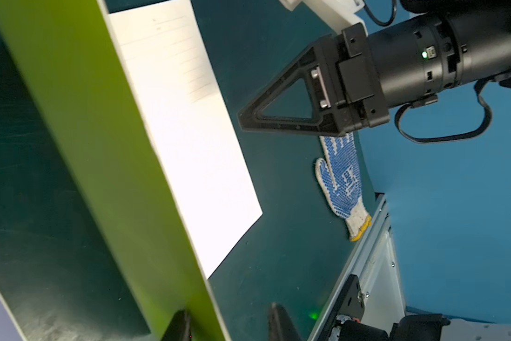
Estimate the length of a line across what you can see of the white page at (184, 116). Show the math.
Real span ≈ 21.0 cm
Edge pixels: (147, 6), (230, 249)
Span in pixels = √((230 - 147)² + (249 - 6)²) = 257 px
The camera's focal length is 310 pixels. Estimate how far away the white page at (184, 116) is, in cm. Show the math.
Distance = focal length · real span / span in pixels = 310 · 21.0 / 257 = 25.3 cm
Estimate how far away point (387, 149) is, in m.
0.599
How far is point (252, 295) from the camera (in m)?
0.314
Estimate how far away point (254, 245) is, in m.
0.322
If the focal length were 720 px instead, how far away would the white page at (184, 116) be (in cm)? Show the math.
Distance = focal length · real span / span in pixels = 720 · 21.0 / 257 = 58.8 cm
